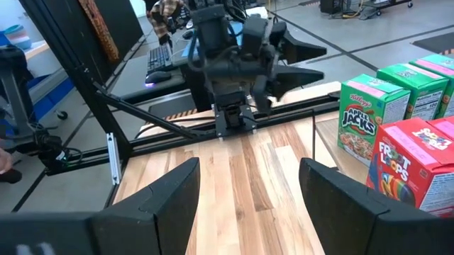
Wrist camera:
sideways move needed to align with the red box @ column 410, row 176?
The TCP must translate sideways to align with the red box @ column 410, row 176, by 15.9 centimetres right.
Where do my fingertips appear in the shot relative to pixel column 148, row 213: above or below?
The fingertips appear above pixel column 148, row 213 in the shot.
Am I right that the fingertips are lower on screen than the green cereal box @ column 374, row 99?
Yes.
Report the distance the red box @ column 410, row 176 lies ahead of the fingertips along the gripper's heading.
Projected onto the approach axis, the distance from the fingertips to the red box @ column 410, row 176 comes to 9.0 centimetres.
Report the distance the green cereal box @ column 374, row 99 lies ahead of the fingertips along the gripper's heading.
Along where the gripper points, the separation between its tips and the green cereal box @ column 374, row 99 is 19.3 centimetres.
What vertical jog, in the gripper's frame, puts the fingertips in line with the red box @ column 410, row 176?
In tool coordinates, the vertical delta from the gripper's pointing axis to the red box @ column 410, row 176 is 6.1 centimetres down.
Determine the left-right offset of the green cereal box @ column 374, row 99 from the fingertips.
In the left-right direction, the green cereal box @ column 374, row 99 is displaced from the claw by 17.5 centimetres right.
